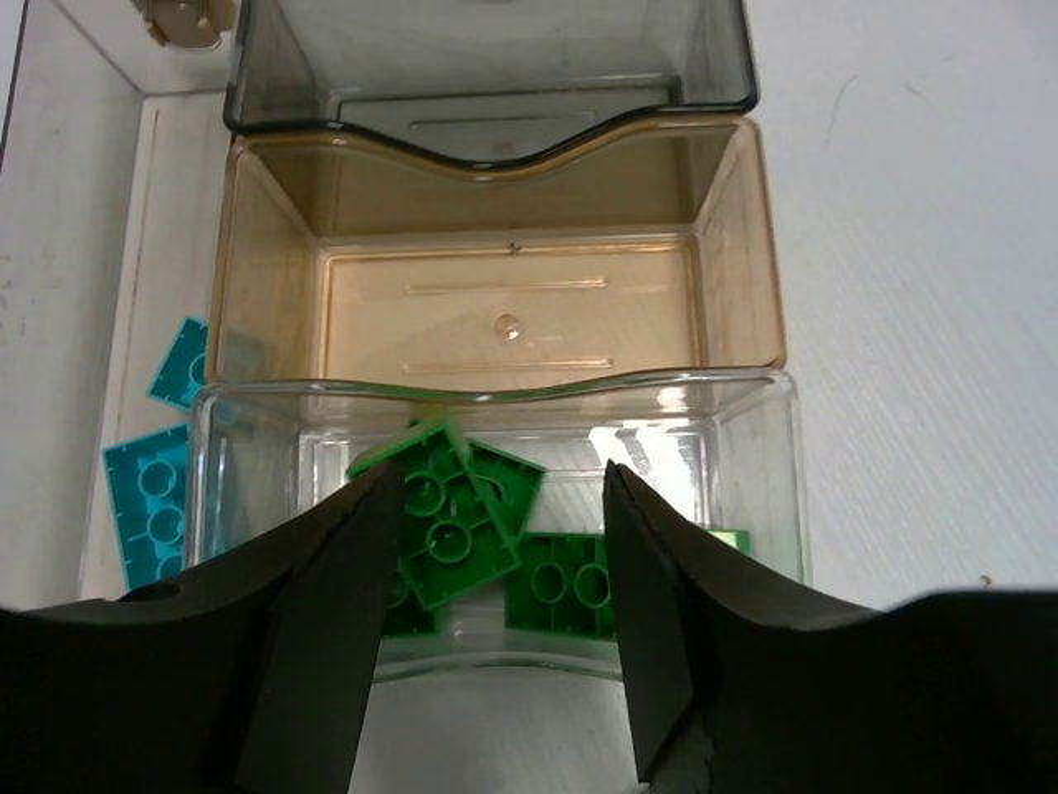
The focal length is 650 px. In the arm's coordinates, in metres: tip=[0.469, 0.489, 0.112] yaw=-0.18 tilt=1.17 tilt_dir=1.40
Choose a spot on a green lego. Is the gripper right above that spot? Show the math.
Green lego: pixel (457, 546)
Going straight down, the gripper lands at: (512, 507)
Gap right in the image ≈ -0.016 m
Gap up in the image ≈ -0.012 m
Image right, in the arm's axes = (cos(yaw), sin(yaw)) = (cos(-0.18), sin(-0.18)) = (0.984, -0.179)
Image up, in the arm's axes = (-sin(yaw), cos(yaw)) = (0.179, 0.984)
Move = gap right × image right + gap up × image up = -0.016 × (0.984, -0.179) + (-0.012) × (0.179, 0.984) = (-0.018, -0.009) m
Target = tip + move = (0.469, 0.489) + (-0.018, -0.009) = (0.451, 0.480) m
Length of the move = √((-0.018)² + (-0.009)²) = 0.02012 m
Lined up (within 0.02 m)? 0.02012 ≥ 0.02, so no
